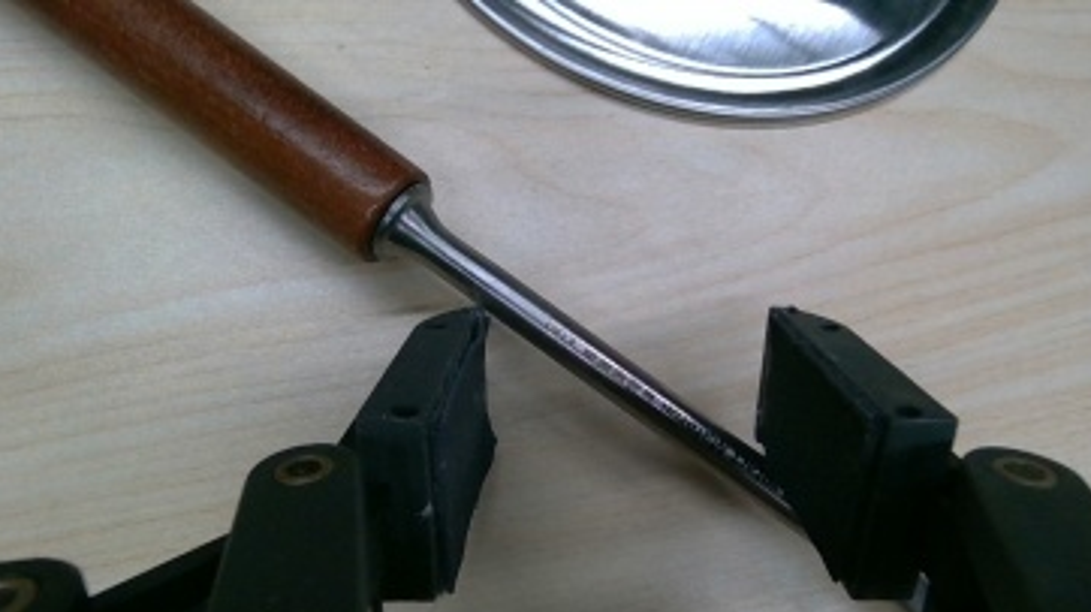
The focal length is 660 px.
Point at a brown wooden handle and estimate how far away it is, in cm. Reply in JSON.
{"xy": [302, 149], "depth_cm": 10.1}
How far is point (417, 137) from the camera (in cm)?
12.0
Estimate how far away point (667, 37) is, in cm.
12.8
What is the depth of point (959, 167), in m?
0.134
